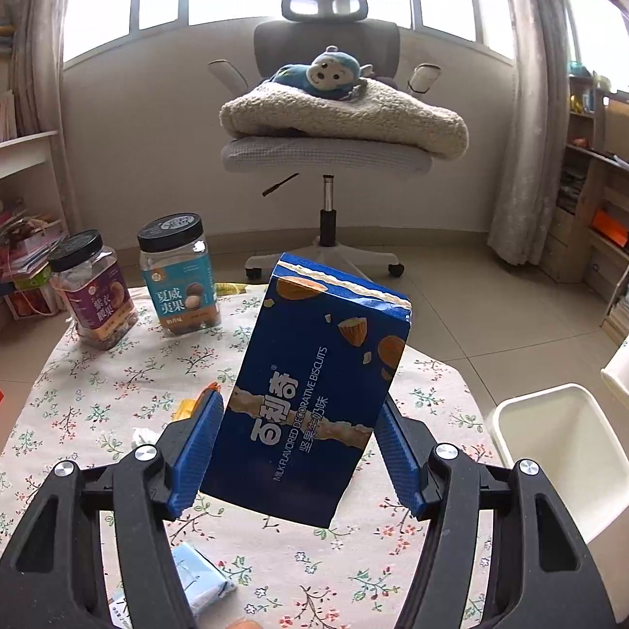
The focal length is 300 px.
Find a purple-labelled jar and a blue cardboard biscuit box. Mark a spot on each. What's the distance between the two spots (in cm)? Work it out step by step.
Purple-labelled jar: pixel (92, 291), depth ≈ 34.7 cm
Blue cardboard biscuit box: pixel (312, 387), depth ≈ 10.1 cm
Difference across the image ≈ 29.8 cm
Depth difference = 34.7 - 10.1 = 24.6 cm
Total distance = √(difference across the image² + depth difference²) = √(29.8² + 24.6²) = 38.6 cm
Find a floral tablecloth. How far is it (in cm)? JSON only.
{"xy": [109, 402], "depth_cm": 31.8}
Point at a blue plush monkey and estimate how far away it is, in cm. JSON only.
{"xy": [327, 73], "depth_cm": 47.7}
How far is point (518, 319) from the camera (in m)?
0.855
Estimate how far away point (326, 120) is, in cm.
49.7
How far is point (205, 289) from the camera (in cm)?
39.5
